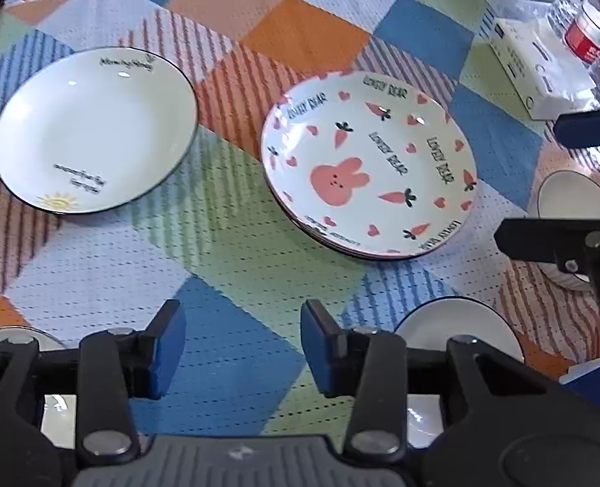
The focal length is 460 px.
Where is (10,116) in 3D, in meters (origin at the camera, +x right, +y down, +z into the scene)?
(-0.275, -0.119, 0.364)

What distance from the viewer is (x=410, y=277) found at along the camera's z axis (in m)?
0.388

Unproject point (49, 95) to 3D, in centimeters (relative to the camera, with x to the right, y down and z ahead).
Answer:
(-24.8, -14.6, 39.1)

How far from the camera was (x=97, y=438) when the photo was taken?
0.201 ft

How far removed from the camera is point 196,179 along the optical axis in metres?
0.398

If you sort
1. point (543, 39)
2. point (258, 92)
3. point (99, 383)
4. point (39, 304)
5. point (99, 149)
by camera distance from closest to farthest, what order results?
point (99, 383)
point (39, 304)
point (99, 149)
point (258, 92)
point (543, 39)

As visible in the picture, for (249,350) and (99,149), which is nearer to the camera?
(249,350)

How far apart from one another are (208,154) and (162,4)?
0.243 m

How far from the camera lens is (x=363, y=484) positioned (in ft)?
0.186

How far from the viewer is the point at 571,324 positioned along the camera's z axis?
388 mm

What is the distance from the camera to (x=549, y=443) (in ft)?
0.200

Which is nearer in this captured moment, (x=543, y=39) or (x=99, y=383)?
(x=99, y=383)

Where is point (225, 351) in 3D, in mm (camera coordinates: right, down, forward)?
(-55, 83, 341)

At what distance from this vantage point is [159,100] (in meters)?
0.411

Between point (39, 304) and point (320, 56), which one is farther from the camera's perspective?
point (320, 56)

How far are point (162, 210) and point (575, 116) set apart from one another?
321 millimetres

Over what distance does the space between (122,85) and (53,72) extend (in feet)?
0.249

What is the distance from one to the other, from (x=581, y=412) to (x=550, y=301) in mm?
382

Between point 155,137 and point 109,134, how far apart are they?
0.155ft

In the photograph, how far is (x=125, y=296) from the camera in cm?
34.6

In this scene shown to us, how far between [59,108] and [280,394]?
1.115 feet

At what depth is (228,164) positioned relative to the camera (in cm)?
41.0

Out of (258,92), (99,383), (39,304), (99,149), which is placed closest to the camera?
(99,383)
